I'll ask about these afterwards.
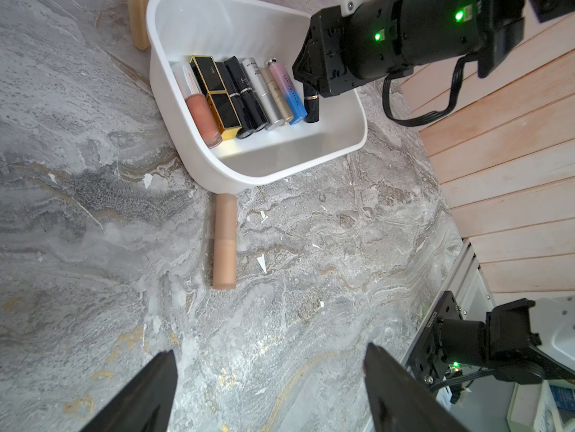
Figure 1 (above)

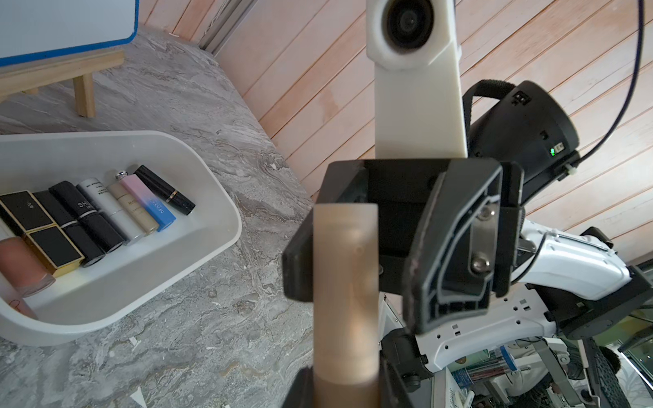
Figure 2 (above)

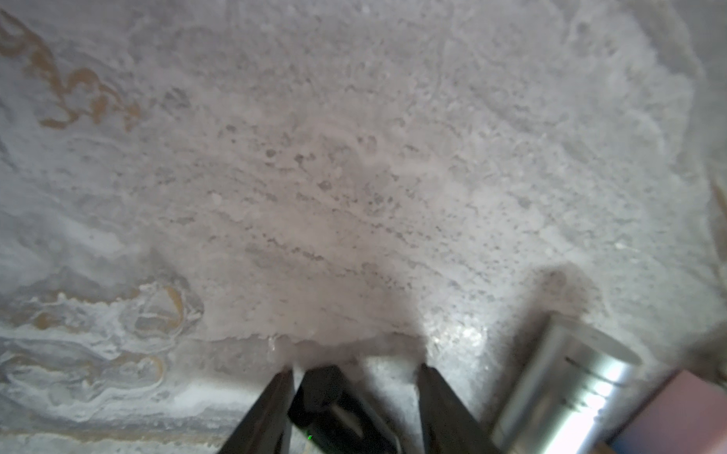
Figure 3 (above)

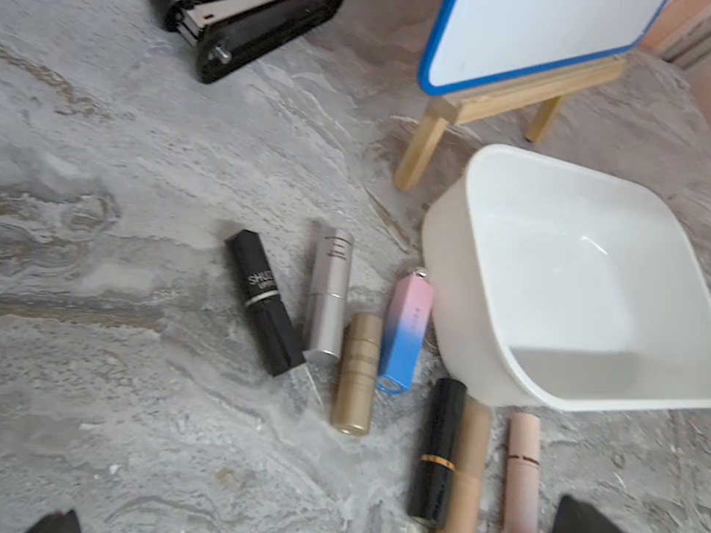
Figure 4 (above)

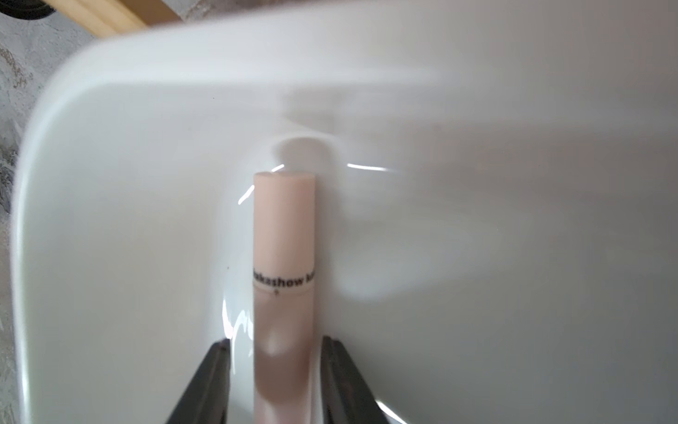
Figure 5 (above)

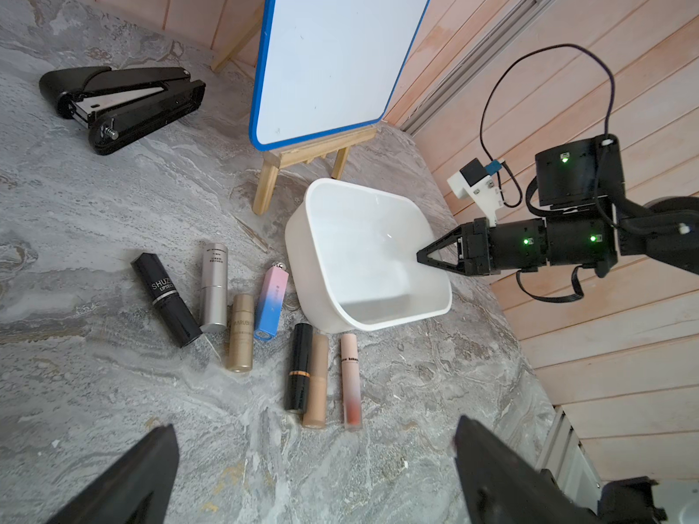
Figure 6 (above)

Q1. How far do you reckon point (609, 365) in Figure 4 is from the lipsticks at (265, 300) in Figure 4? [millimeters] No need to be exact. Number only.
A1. 293

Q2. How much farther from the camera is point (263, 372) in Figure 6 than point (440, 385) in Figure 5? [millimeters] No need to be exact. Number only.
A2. 164

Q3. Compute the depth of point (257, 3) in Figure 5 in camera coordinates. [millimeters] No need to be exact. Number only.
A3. 100

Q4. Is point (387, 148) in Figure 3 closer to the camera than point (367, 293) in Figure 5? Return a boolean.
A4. True

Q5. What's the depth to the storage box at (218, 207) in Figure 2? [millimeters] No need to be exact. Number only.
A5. 401

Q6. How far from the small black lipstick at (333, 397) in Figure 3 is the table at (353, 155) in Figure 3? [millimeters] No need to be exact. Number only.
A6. 69

